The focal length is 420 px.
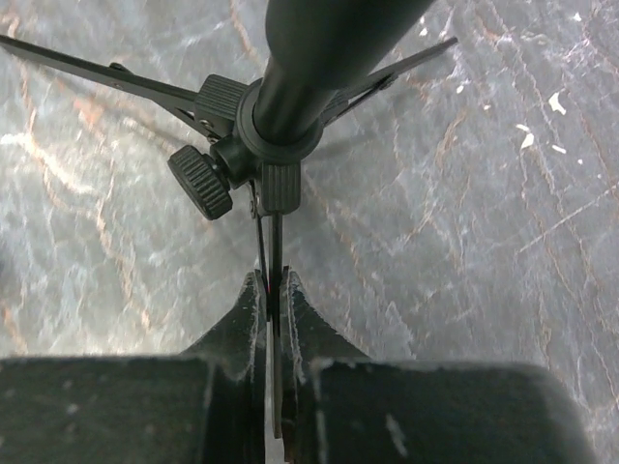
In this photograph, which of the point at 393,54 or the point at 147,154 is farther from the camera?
the point at 393,54

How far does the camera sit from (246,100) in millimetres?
108

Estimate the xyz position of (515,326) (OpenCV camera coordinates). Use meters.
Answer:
(0.097, 0.044, 0.203)

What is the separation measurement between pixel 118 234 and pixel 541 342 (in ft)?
0.65

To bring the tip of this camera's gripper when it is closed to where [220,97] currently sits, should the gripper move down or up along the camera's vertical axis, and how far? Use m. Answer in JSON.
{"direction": "up", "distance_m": 0.054}

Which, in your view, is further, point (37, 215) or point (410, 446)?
point (37, 215)

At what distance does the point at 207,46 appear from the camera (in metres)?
0.17

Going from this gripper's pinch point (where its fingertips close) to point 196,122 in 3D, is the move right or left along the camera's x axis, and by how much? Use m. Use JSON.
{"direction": "left", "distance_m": 0.021}

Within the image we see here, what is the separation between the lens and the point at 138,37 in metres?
0.17

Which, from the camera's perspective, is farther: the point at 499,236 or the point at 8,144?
the point at 499,236

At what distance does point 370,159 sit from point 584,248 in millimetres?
117

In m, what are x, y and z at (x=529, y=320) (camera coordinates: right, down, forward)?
(0.104, 0.042, 0.205)

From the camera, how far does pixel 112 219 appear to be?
0.534 ft

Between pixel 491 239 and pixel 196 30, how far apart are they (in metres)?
0.16

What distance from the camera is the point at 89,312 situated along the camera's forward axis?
15.9cm

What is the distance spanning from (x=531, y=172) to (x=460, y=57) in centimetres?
6.5

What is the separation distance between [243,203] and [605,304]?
185 mm

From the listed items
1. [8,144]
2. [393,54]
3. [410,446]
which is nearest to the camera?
[410,446]

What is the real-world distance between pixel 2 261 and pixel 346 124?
0.497 ft

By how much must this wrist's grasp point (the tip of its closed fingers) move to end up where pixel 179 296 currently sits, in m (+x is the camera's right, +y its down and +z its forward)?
(-0.041, 0.009, 0.019)

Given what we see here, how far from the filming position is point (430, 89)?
19.8 cm

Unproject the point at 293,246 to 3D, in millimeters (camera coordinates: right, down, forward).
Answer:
(-7, 6, 180)

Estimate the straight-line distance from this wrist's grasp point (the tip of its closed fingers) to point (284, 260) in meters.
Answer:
0.03

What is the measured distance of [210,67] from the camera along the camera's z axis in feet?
0.57

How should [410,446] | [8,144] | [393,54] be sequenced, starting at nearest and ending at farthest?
[410,446] < [8,144] < [393,54]

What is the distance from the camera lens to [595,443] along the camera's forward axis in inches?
8.30

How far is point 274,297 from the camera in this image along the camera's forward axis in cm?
11.0
